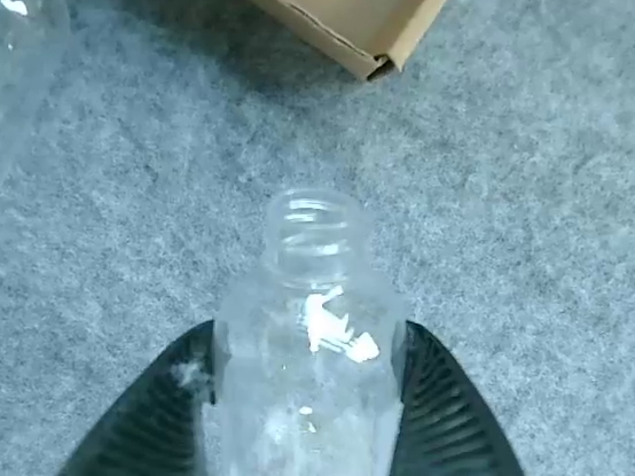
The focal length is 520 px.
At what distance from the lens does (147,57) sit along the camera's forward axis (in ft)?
0.618

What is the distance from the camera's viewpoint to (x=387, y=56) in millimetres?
155

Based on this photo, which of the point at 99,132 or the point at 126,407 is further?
the point at 99,132

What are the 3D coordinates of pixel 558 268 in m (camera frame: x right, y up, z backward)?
(0.099, -0.013, -0.211)

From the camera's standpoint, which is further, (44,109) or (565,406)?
(565,406)

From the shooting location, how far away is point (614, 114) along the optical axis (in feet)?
0.668

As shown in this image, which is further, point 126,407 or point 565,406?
point 565,406

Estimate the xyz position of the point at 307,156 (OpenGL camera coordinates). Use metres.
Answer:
(-0.004, 0.031, -0.197)

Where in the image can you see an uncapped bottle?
(311, 311)

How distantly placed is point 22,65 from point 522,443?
0.809 ft

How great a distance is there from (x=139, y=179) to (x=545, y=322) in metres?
0.172

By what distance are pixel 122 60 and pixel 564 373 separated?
215 millimetres

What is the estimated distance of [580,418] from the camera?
0.727 feet

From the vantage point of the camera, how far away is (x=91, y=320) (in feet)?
0.659

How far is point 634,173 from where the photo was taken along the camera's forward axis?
207 millimetres

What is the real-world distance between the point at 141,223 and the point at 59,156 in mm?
37

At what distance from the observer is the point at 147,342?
0.204m

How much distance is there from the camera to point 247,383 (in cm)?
11.1
